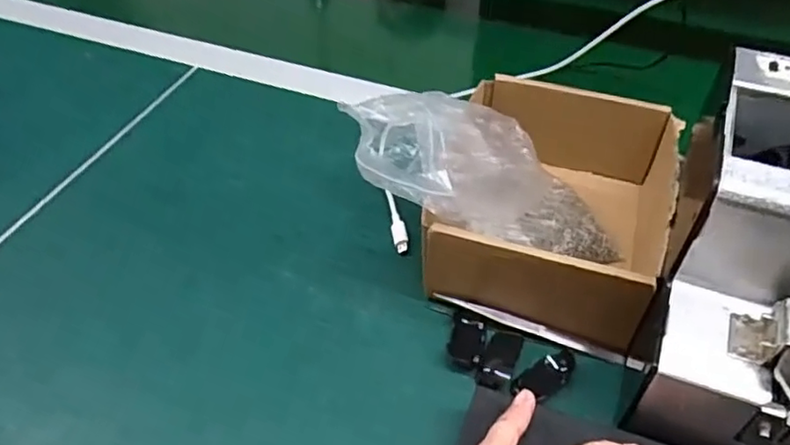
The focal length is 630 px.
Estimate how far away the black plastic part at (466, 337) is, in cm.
38.7
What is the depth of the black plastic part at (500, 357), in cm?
38.2
